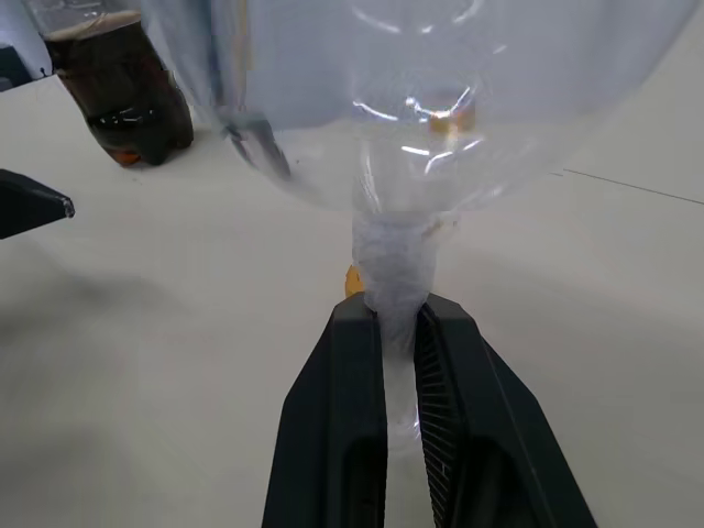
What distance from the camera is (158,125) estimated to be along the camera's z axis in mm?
295

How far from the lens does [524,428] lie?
2.40 inches

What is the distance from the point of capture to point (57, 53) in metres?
0.244

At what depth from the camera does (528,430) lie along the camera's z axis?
0.061 metres

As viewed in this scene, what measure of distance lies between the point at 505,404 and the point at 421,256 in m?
0.029

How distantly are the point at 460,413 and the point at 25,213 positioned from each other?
6.87 inches

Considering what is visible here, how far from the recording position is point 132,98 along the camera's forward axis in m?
0.276

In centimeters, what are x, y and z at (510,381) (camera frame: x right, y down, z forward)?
(2.5, 1.8, 6.6)

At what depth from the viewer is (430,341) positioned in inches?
2.99

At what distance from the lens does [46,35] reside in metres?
0.239

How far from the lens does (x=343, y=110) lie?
11.1cm

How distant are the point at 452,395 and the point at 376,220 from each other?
0.032 metres

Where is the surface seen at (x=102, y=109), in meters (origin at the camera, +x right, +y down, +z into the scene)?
(-0.154, -0.098, 0.272)

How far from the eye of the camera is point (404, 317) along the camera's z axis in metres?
0.084

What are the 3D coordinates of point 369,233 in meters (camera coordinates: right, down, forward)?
(0.004, -0.005, 0.078)

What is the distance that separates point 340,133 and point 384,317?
0.051 metres
